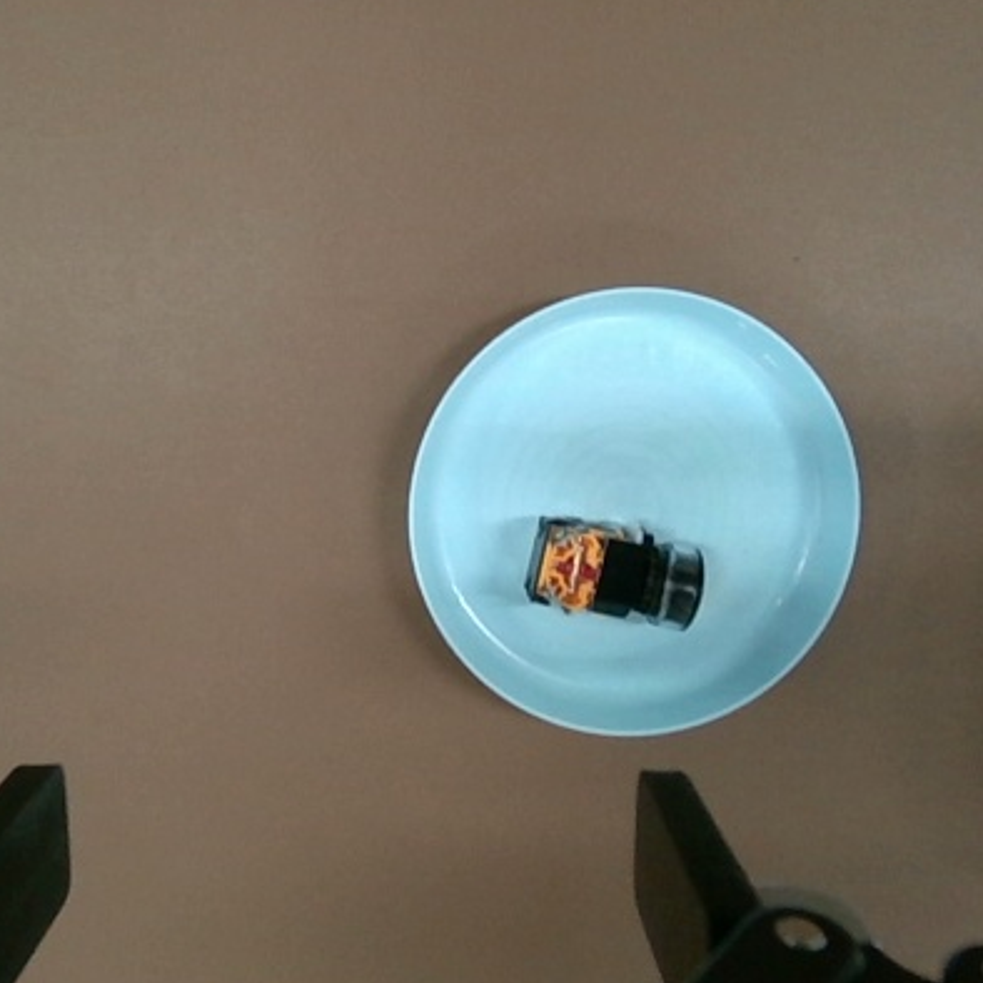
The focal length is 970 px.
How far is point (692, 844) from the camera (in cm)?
12.5
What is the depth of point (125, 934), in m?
0.428
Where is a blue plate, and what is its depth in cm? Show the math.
Pixel: (639, 407)
Endpoints: (410, 512), (857, 512)
Span in the image = 857 - 410 = 447 px
True span: about 18.5 cm
Depth = focal length * true span / span in the image = 970 * 18.5 / 447 = 40.1 cm
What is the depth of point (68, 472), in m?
0.408
